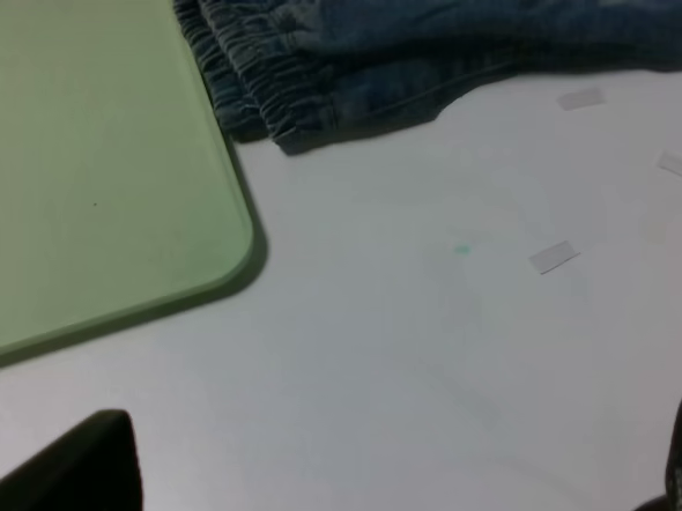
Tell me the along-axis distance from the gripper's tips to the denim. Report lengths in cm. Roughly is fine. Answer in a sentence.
For the fingertips to be even with the denim, the arm must advance 30 cm.
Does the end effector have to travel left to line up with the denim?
yes
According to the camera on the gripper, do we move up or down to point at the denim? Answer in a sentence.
For the fingers to point right at the denim, the wrist-cam view says move up.
